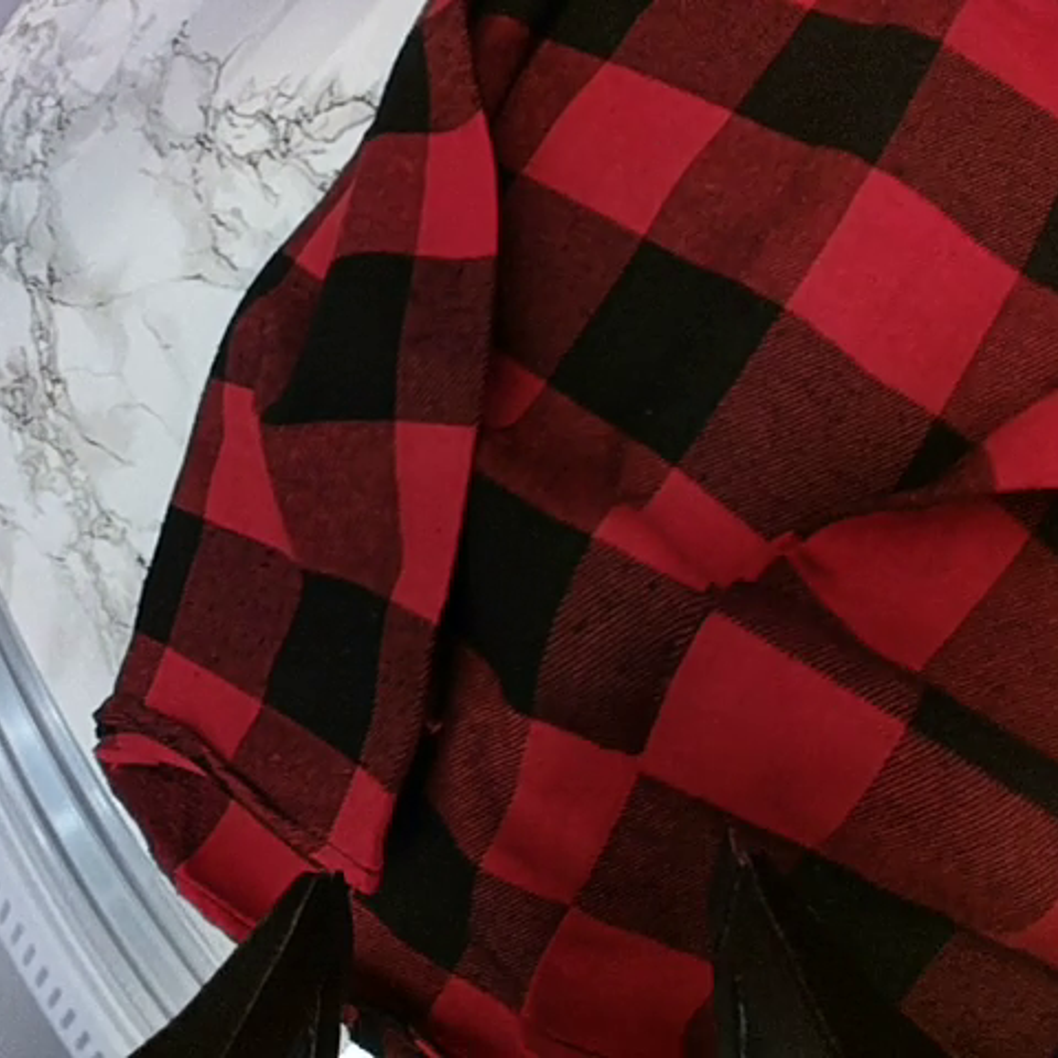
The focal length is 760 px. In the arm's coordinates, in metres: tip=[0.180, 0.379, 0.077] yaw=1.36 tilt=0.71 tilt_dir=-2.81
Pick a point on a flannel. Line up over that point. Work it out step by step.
Flannel: at (708, 441)
Spot straight below the gripper: (618, 817)
Offset right in the picture: about 0.020 m
Offset up in the picture: about 0.076 m
Picture right, in the arm's axes = (cos(yaw), sin(yaw)) = (cos(1.36), sin(1.36)) = (0.209, 0.978)
Picture up, in the arm's axes = (-sin(yaw), cos(yaw)) = (-0.978, 0.209)
Move = offset right * picture right + offset up * picture up = 0.020 * (0.209, 0.978) + 0.076 * (-0.978, 0.209) = (-0.070, 0.035) m
Target = tip + move = (0.180, 0.379) + (-0.070, 0.035) = (0.110, 0.414) m
Length of the move = sqrt((-0.070)^2 + 0.035^2) = 0.078 m
Lined up to begin with (within 0.02 m)? 0.078 >= 0.02, so no
